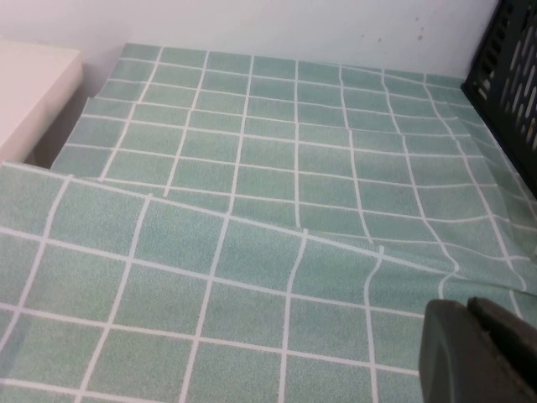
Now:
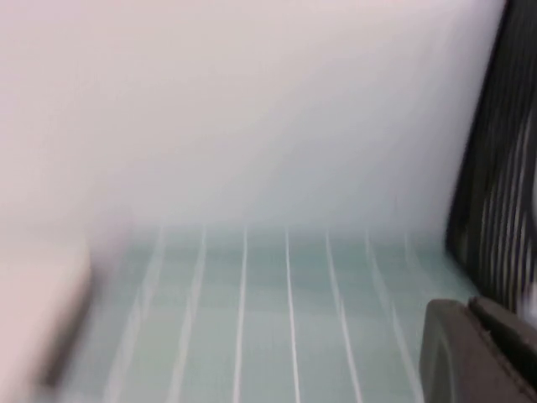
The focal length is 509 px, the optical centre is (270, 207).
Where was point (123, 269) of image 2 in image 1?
[118, 79]
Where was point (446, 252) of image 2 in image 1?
[465, 91]
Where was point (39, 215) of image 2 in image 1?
[23, 14]
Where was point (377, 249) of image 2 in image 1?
[393, 83]
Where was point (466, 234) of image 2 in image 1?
[491, 71]
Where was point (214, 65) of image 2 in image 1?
out of view
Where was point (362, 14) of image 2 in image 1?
out of view
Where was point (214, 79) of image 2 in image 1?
out of view
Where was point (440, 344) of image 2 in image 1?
on the gripper
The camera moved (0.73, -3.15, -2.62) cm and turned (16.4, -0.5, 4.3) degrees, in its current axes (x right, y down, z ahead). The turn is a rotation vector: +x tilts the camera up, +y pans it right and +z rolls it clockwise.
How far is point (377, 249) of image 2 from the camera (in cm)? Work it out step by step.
Same point in image 1: (393, 83)
Lens distortion: small
Corrected for the turn = (393, 83) rotated by (-16.4, 0.5, -4.3) degrees = (390, 222)
Disparity in y = 222 - 249 = -27 px
Pixels from centre = 222 - 207 = 15 px
Depth = (focal length * move down - pixels from centre * move ahead) / disparity = (509 * (-3.15) - 15 * (-2.62)) / (-27) = (-1603.35 - (-39.3)) / (-27) = -1564.05 / (-27) = 57.9 cm
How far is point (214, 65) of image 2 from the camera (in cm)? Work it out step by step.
Same point in image 1: out of view, so can't triangulate
Depth by eye: about 53.9 cm
